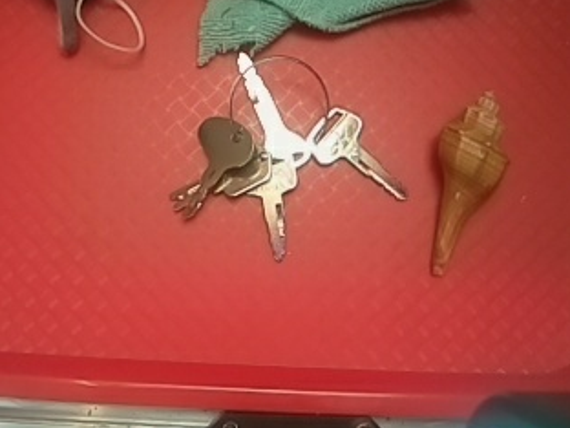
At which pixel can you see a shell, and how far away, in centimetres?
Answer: <464, 181>, 29.9 centimetres
